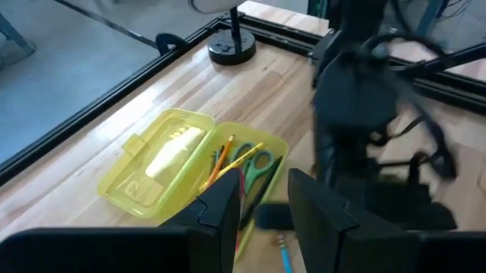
how far till the fingertips are even with the yellow-green supply box near (153,181)
Answer in m. Tell me briefly.
Roughly 0.286 meters.

fingertips—the green-handled scissors near (254,171) distance? Answer in m. Tell me briefly.
I'd put it at 0.315 meters.

What distance along the pointing axis separates the jaws from the yellow pencil near (259,147)? Answer in m. Tell me briefly.
Looks like 0.323 meters.

